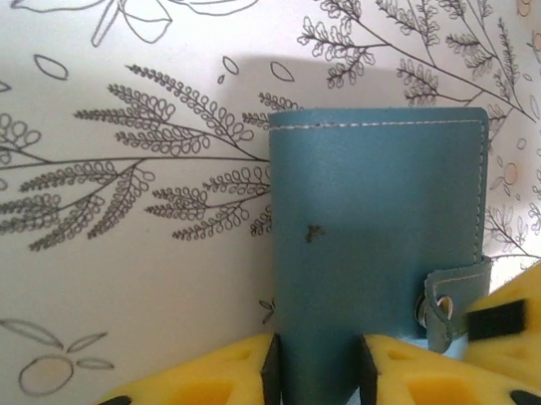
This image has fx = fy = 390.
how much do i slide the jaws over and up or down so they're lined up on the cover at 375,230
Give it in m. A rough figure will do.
0.01 right, 0.03 up
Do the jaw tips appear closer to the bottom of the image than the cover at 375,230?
yes
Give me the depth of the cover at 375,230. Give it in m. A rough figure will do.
0.09
